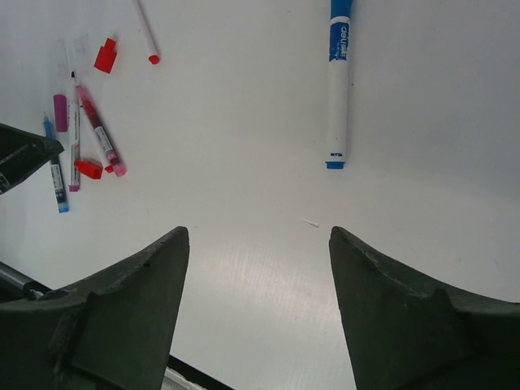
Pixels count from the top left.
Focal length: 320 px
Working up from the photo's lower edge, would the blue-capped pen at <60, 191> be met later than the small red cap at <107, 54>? No
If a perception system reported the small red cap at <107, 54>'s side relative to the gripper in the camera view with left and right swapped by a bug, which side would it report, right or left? Right
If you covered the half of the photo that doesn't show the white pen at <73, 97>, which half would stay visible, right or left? Left
